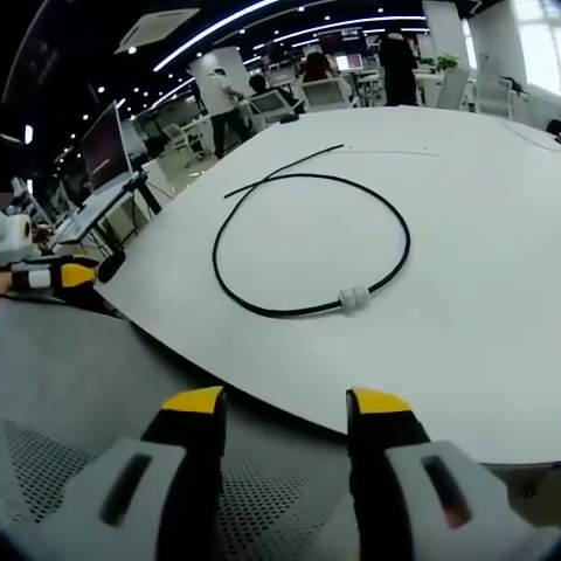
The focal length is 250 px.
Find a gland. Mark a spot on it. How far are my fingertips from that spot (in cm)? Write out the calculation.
Where the fingertips would meet: at (296, 395), depth ≈ 12.5 cm
Gland: at (354, 299), depth ≈ 26.6 cm
Ahead = object depth − fingertip depth = 26.6 − 12.5 = 14.1 cm
Right of the fingertips ≈ 6.9 cm
Down from the fingertips ≈ -4.3 cm
Straight-line distance = √(ahead² + right² + down²) = √(14.1² + 6.9² + (-4.3)²) = 16.3 cm
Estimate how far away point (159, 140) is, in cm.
451.0
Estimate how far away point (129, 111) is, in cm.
398.6
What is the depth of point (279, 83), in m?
2.696
